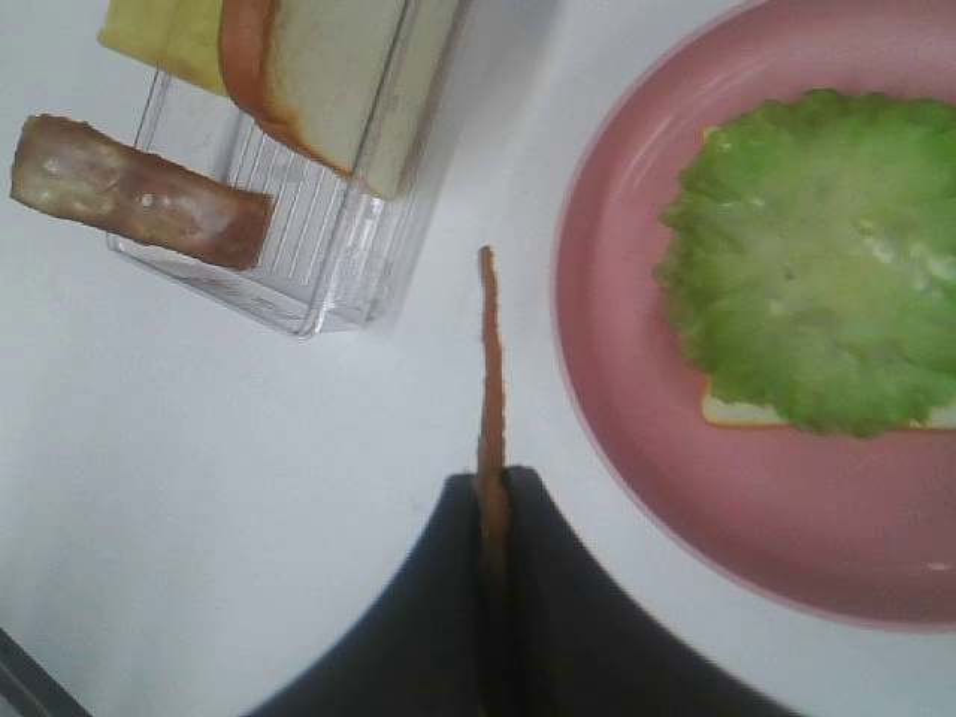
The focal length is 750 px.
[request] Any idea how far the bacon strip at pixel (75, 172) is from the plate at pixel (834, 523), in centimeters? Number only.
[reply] 34.7
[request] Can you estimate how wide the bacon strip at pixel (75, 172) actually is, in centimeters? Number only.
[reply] 4.2
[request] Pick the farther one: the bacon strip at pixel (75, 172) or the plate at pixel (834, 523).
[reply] bacon strip
